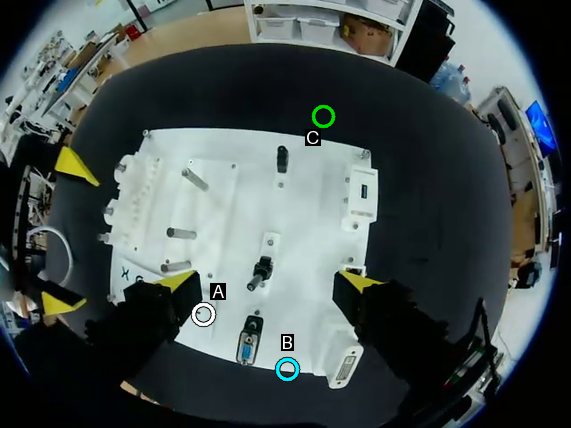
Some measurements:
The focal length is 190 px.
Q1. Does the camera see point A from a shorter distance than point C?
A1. yep

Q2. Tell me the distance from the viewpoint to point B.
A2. 5.6 inches from the camera.

